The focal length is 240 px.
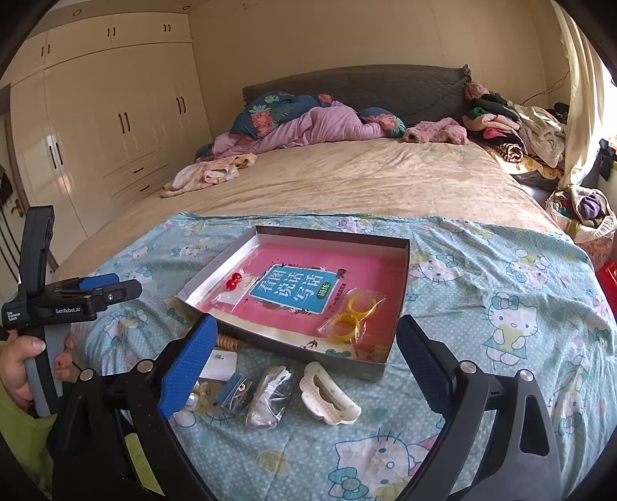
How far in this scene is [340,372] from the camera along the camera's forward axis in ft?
0.746

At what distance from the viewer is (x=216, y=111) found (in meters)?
2.393

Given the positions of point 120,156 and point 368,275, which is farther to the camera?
point 120,156

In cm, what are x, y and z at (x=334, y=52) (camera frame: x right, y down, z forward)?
(25.9, -188.2, 160.8)

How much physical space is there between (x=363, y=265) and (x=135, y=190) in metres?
2.373

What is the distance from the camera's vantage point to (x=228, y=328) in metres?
0.267

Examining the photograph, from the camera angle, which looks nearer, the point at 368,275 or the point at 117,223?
the point at 368,275

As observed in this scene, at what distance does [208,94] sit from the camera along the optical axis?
89.41 inches

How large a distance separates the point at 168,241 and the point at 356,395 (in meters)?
0.586

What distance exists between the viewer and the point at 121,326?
323mm

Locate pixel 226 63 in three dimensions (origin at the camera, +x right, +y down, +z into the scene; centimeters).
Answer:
(-91.6, -219.3, 195.4)

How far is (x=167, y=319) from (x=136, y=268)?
0.273 m

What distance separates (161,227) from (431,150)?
1231 mm

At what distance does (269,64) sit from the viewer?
1.865 m

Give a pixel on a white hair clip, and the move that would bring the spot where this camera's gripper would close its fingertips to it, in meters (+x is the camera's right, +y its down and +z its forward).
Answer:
(328, 393), offset (0.020, 0.098, 0.068)

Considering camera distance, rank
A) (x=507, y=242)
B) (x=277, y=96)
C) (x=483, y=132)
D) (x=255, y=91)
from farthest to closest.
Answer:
1. (x=255, y=91)
2. (x=277, y=96)
3. (x=483, y=132)
4. (x=507, y=242)

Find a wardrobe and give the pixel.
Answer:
[96,127]

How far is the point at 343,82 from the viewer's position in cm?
164.5

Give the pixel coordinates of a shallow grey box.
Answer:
(401, 285)

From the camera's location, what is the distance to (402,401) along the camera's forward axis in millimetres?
189
